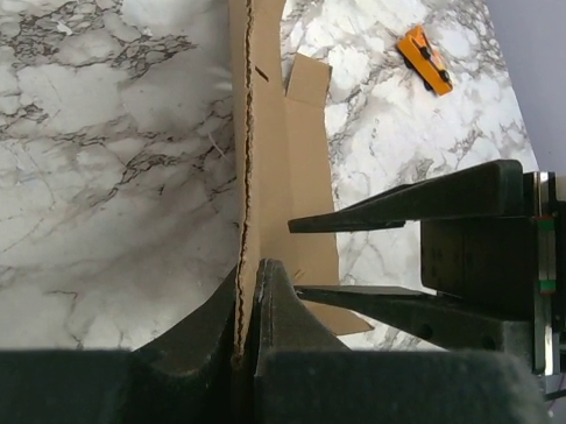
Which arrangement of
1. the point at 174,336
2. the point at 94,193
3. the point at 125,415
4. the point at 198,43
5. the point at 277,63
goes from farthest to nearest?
1. the point at 277,63
2. the point at 198,43
3. the point at 94,193
4. the point at 174,336
5. the point at 125,415

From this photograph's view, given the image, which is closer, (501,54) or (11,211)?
(11,211)

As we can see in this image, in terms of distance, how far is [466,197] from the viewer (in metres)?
0.187

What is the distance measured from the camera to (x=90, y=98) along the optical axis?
27.7 centimetres

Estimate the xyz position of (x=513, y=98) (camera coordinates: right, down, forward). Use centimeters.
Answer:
(35.5, -17.5, 70.2)

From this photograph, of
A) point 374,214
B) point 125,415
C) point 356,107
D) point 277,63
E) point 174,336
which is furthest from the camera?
point 356,107

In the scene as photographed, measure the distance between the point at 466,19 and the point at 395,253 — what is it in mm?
391

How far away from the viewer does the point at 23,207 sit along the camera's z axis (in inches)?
9.65

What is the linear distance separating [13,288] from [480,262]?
23.3 cm

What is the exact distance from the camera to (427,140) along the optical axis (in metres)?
0.521

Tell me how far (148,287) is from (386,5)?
0.410 m

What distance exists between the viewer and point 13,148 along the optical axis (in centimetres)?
24.6

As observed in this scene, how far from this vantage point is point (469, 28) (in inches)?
25.20

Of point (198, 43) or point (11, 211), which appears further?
point (198, 43)

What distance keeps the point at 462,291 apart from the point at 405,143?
297 millimetres

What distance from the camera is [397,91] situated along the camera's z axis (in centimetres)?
49.6

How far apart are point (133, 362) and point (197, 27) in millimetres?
341

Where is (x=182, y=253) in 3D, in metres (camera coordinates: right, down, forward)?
(-0.067, 0.027, 0.302)

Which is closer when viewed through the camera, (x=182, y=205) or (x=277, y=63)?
(x=182, y=205)

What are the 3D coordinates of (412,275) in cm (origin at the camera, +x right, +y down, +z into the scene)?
(13.1, 6.4, 46.3)

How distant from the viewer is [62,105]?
26.6cm

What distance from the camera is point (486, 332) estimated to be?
7.03 inches

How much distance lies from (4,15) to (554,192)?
0.963 feet
